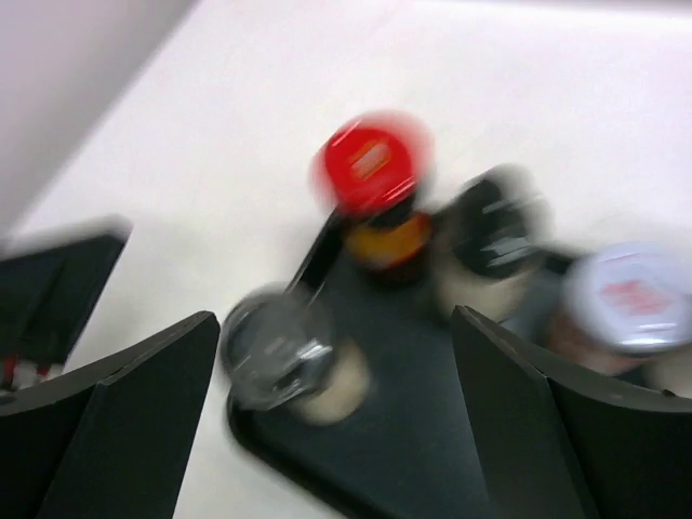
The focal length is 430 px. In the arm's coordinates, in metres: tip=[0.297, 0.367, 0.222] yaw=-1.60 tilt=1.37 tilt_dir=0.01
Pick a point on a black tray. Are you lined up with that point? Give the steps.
Black tray: pixel (400, 460)
Going straight down, the gripper lands at: (399, 409)
Error right in the image ≈ -0.002 m
Error up in the image ≈ -0.036 m
Image right, in the arm's axes = (cos(yaw), sin(yaw)) = (cos(-1.60), sin(-1.60)) = (-0.029, -1.000)
Image up, in the arm's axes = (-sin(yaw), cos(yaw)) = (1.000, -0.029)
Move = error right × image right + error up × image up = -0.002 × (-0.029, -1.000) + (-0.036) × (1.000, -0.029) = (-0.036, 0.003) m
Target = tip + move = (0.297, 0.367) + (-0.036, 0.003) = (0.261, 0.370) m
Length of the move = √((-0.036)² + 0.003²) = 0.036 m
Lined up (within 0.02 m)? 0.036 ≥ 0.02, so no
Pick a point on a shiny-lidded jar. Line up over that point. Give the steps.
Shiny-lidded jar: pixel (623, 314)
Going straight down, the gripper lands at: (399, 409)
Error right in the image ≈ 0.134 m
Error up in the image ≈ 0.027 m
Image right, in the arm's axes = (cos(yaw), sin(yaw)) = (cos(-1.60), sin(-1.60)) = (-0.029, -1.000)
Image up, in the arm's axes = (-sin(yaw), cos(yaw)) = (1.000, -0.029)
Move = error right × image right + error up × image up = 0.134 × (-0.029, -1.000) + 0.027 × (1.000, -0.029) = (0.023, -0.135) m
Target = tip + move = (0.297, 0.367) + (0.023, -0.135) = (0.320, 0.232) m
Length of the move = √(0.023² + (-0.135)²) = 0.137 m
Lined up before moving (within 0.02 m)? 0.137 ≥ 0.02, so no
